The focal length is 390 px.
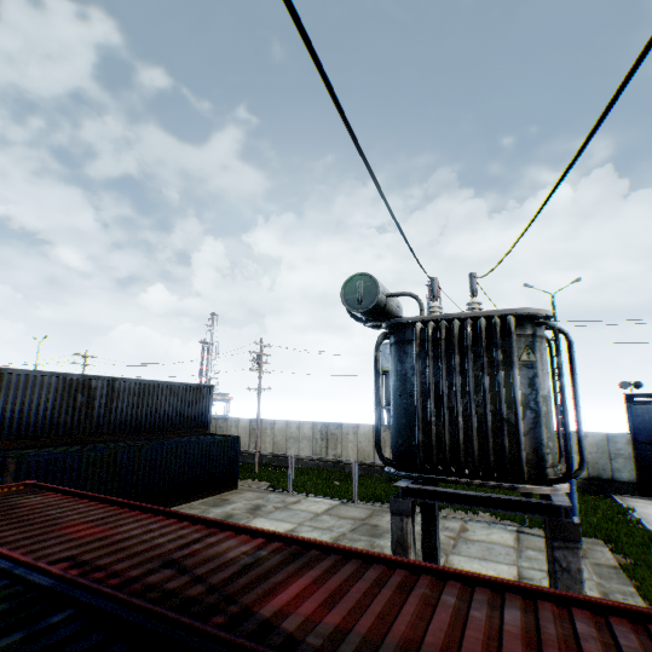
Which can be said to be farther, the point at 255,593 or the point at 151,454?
the point at 151,454

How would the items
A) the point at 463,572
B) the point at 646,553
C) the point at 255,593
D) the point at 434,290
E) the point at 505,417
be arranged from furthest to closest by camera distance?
the point at 646,553, the point at 434,290, the point at 505,417, the point at 463,572, the point at 255,593

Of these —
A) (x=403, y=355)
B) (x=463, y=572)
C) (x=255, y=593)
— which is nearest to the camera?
(x=255, y=593)

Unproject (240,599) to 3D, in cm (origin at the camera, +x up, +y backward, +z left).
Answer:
(-281, -387, 88)

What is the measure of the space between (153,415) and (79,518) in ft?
48.2

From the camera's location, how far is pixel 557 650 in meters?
3.34

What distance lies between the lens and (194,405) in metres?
22.8

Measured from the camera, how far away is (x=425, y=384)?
23.0 ft

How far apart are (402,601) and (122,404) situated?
18039 mm

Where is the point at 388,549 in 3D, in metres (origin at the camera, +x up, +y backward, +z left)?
(-7.84, -13.54, -2.16)

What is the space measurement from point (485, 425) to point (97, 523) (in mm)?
6358

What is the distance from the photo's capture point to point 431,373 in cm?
648

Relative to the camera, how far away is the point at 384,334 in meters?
7.52

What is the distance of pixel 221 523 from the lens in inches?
238

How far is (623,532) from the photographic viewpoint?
16811 millimetres

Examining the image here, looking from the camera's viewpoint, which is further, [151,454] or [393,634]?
[151,454]

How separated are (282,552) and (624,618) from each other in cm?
373

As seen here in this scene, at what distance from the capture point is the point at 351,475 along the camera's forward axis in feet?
88.4

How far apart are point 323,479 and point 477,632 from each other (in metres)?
23.4

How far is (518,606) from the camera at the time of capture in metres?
4.05

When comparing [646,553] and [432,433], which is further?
[646,553]

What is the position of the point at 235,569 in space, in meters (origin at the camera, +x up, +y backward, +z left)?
(-2.96, -4.58, 1.10)

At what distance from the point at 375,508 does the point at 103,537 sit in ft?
51.7
